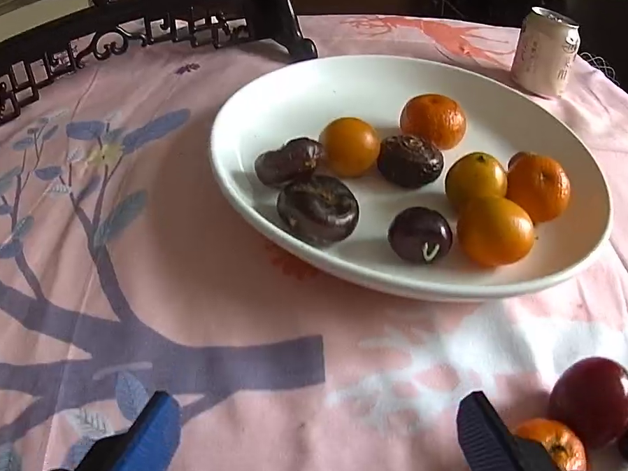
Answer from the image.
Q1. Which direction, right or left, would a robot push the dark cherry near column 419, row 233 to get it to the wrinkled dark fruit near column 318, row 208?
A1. left

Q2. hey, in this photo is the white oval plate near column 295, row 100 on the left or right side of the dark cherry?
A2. left

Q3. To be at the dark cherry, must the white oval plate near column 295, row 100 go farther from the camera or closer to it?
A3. closer

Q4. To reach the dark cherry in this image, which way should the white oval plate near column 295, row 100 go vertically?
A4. down

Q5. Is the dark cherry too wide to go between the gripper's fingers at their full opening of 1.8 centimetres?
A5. yep

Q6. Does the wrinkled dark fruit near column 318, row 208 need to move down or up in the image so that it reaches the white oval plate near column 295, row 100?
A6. up

